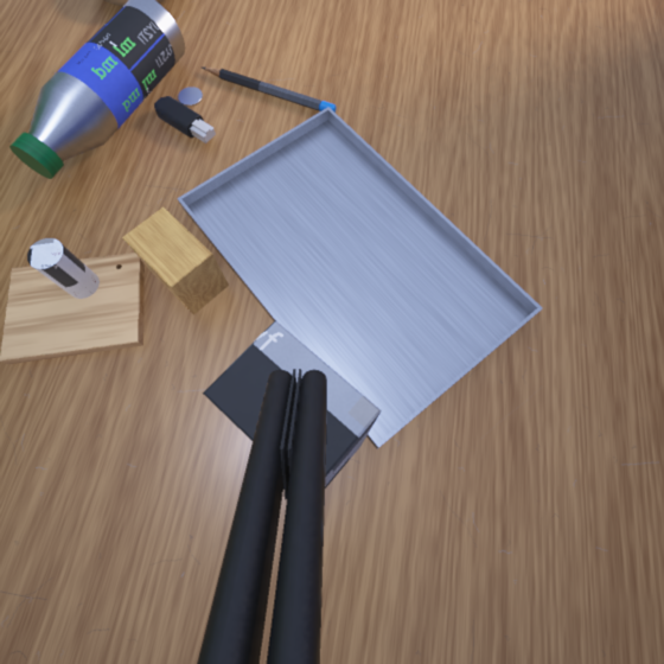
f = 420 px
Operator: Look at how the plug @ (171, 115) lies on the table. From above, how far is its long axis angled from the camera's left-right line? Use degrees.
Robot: 37°.
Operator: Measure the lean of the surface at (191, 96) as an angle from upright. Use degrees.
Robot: 89°.
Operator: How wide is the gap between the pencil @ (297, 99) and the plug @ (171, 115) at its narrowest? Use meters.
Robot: 0.044 meters.
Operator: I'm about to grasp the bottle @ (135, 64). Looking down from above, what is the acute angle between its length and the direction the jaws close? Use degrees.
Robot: 63°.
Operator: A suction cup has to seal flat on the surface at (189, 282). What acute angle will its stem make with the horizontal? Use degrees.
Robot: 0°.
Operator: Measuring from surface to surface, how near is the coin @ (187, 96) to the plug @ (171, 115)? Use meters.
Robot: 0.006 meters.
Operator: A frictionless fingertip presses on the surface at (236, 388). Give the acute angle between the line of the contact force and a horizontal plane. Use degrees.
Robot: 90°.
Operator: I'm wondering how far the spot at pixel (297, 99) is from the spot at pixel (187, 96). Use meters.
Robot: 0.093 meters.
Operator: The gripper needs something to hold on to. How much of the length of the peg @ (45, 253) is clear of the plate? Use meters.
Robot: 0.041 meters.
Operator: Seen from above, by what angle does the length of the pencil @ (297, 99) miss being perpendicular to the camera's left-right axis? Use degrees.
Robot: 65°.
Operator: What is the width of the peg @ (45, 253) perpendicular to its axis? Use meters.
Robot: 0.021 meters.
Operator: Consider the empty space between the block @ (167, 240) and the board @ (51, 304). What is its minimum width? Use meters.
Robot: 0.004 meters.
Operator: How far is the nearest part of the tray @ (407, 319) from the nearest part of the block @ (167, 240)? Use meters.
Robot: 0.008 meters.
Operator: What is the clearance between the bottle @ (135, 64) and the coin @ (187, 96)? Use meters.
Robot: 0.016 meters.
